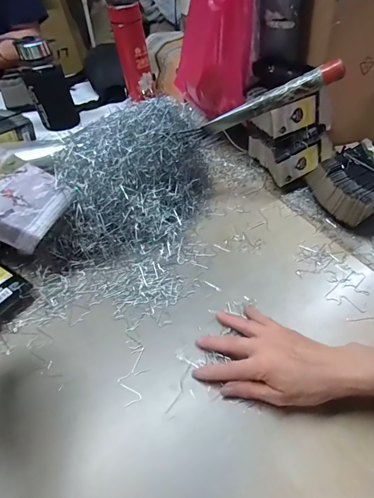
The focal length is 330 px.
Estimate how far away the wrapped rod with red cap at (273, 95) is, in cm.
47.5
